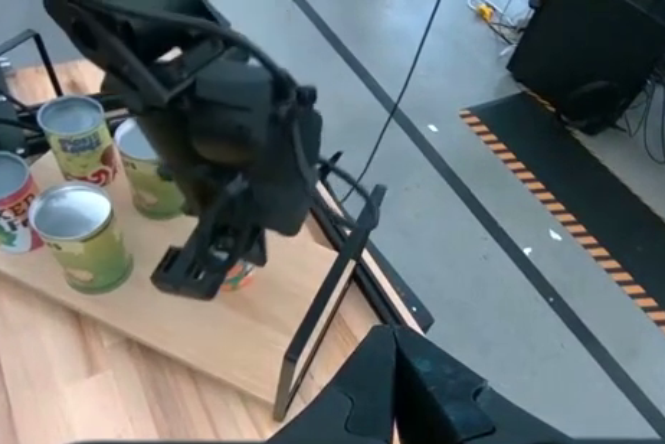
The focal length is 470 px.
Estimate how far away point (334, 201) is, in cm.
66.7
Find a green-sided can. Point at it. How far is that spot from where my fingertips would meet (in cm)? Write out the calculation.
Where the fingertips would meet: pixel (397, 343), depth ≈ 10.9 cm
Green-sided can: pixel (159, 199), depth ≈ 53.5 cm
Ahead = object depth - fingertip depth = 53.5 - 10.9 = 42.6 cm
Right of the fingertips ≈ -23.1 cm
Down from the fingertips ≈ -9.1 cm
Straight-line distance = sqrt(ahead^2 + right^2 + down^2) = sqrt(42.6^2 + (-23.1)^2 + (-9.1)^2) = 49.3 cm
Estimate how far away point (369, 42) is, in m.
2.540
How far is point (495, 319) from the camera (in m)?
1.656
